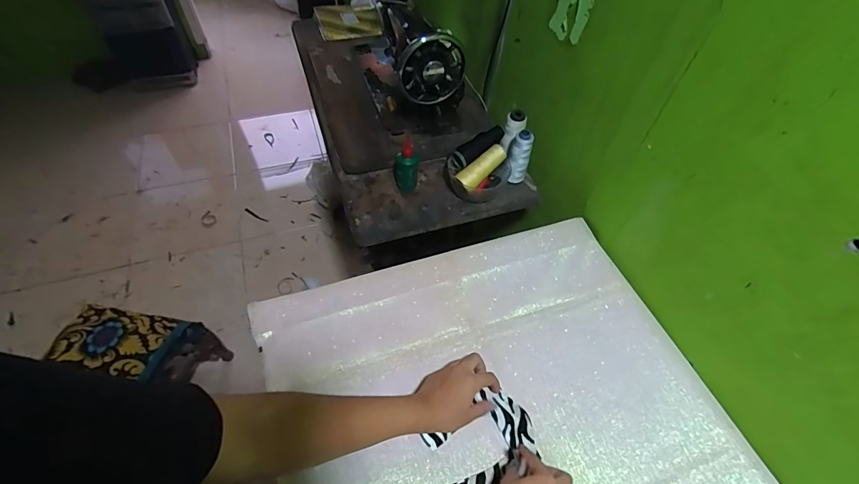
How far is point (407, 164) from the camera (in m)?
0.771
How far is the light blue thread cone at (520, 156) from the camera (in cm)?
80.9
